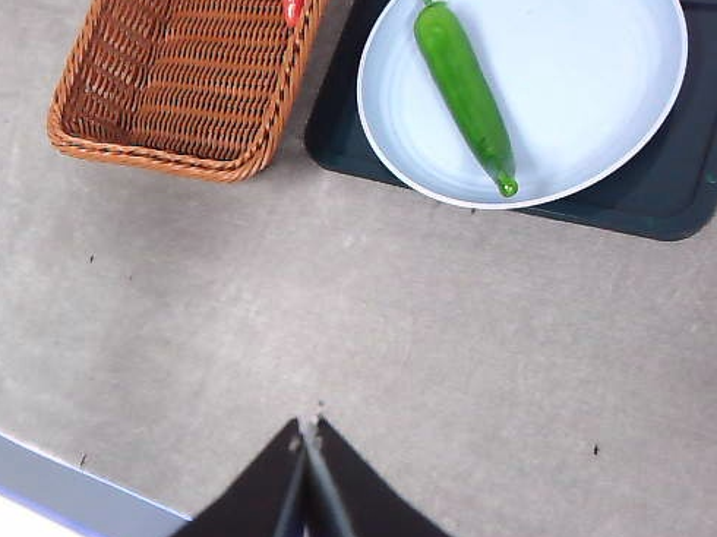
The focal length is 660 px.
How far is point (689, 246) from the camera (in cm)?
38.5
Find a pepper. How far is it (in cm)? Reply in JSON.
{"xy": [444, 40], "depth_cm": 42.7}
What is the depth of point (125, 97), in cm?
53.9
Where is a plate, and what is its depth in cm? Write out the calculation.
Pixel: (580, 43)
Endpoints: (357, 84), (681, 84)
Apparent span = 681 - 357 = 324 px
Actual span ≈ 19.5 cm
Depth = focal length × actual span / apparent span = 660 × 19.5 / 324 = 39.7 cm
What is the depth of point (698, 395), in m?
0.36
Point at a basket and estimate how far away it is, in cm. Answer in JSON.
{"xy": [180, 82], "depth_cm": 53.4}
